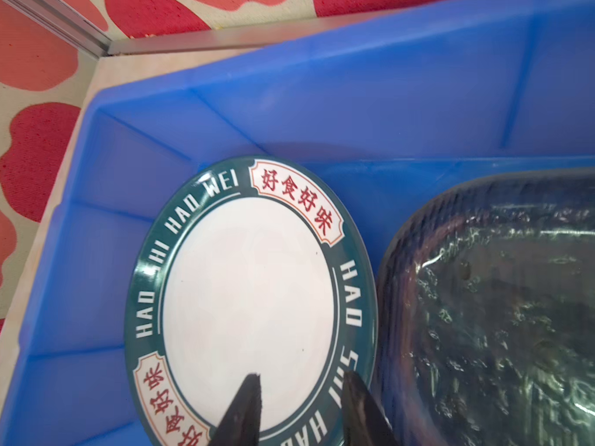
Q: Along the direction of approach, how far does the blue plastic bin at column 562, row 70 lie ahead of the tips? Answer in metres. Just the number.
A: 0.048
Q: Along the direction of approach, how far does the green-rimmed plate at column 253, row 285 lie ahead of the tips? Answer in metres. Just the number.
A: 0.096
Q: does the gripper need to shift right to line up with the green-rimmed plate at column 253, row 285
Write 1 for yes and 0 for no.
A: 0
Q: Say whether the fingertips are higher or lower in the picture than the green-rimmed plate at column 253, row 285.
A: lower
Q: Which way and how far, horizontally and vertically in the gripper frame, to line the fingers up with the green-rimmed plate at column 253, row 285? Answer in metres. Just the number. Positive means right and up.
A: -0.029, -0.037
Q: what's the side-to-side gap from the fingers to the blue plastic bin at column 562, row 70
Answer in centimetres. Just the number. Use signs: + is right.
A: +9.1
